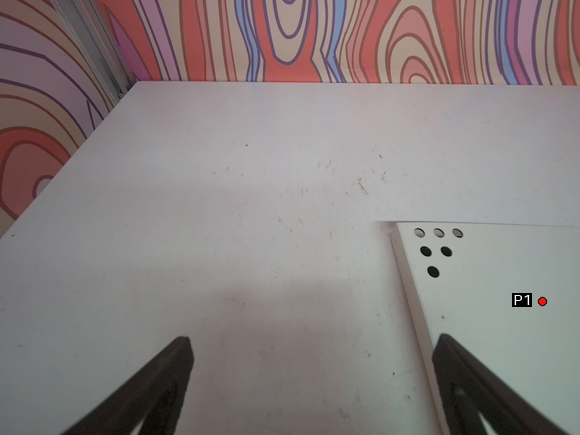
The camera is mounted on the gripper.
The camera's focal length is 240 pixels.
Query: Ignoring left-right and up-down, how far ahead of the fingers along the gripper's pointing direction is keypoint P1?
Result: 2.0 inches forward.
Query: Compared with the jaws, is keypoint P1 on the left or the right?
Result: I'd say right.
